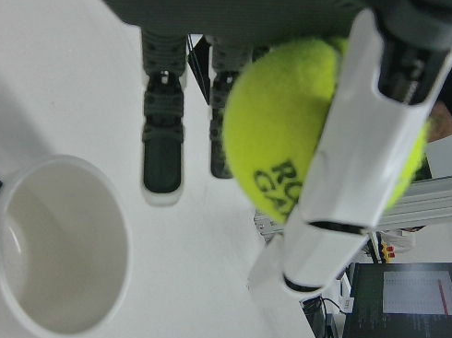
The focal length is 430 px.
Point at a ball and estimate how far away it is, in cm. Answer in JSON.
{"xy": [295, 144], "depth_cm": 10.1}
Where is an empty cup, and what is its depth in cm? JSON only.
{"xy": [60, 250], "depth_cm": 26.8}
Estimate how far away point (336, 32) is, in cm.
9.9
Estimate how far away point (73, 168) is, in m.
0.253
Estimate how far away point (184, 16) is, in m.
0.094
